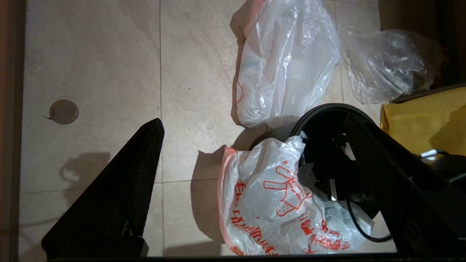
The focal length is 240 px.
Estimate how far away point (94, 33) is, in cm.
59.3
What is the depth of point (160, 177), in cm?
61.7
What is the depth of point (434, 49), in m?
0.819
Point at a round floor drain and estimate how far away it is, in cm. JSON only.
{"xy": [63, 108], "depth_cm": 55.6}
